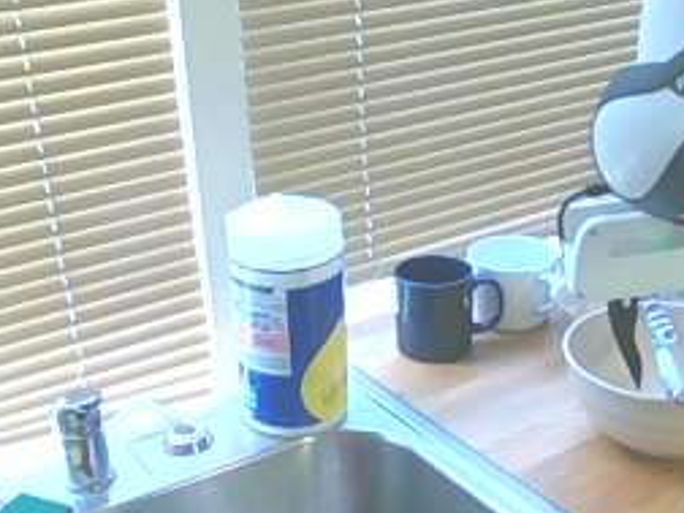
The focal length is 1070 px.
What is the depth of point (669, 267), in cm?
83.7
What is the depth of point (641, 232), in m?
0.821
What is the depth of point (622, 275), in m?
0.840
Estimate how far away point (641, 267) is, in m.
0.836
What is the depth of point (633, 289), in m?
0.846
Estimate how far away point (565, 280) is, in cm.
85.0
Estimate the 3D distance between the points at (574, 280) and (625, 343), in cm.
8.2
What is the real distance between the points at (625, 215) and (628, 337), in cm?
11.6
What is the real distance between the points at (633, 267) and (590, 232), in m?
0.049
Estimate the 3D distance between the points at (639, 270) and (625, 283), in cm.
1.5
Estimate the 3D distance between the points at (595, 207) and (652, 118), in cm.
19.6
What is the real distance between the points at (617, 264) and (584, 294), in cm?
3.5
